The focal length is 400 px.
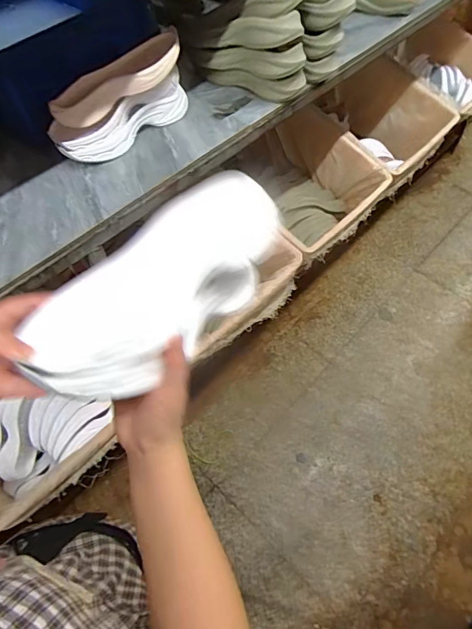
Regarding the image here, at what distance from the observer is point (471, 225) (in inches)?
76.01

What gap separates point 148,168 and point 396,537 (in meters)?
1.26

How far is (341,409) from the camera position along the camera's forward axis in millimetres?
1461

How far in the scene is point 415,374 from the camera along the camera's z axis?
60.61 inches

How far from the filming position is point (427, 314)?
168.5 cm

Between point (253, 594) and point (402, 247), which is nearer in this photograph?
point (253, 594)

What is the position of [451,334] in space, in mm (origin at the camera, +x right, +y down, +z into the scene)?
(868, 79, 1628)

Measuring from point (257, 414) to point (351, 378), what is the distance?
0.38m

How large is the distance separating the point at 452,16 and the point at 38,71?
7.994 feet

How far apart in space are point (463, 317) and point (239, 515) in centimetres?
118.2

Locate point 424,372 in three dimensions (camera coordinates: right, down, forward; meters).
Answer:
(0.721, 0.221, 1.541)

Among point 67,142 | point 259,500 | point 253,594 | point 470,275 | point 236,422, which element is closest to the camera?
point 67,142

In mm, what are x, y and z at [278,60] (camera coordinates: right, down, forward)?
(81, -490, 779)

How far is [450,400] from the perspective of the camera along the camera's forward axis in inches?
58.15

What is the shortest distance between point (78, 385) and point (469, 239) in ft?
6.62

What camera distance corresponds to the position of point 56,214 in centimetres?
69.9

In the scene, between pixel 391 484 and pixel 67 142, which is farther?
pixel 391 484

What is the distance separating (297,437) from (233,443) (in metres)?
0.23

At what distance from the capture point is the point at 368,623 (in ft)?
3.73

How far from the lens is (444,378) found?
4.981 feet

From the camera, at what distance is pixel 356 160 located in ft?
4.77

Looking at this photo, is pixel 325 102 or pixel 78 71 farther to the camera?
pixel 325 102

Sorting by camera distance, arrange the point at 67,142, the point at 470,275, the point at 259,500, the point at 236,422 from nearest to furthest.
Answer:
the point at 67,142 < the point at 259,500 < the point at 236,422 < the point at 470,275
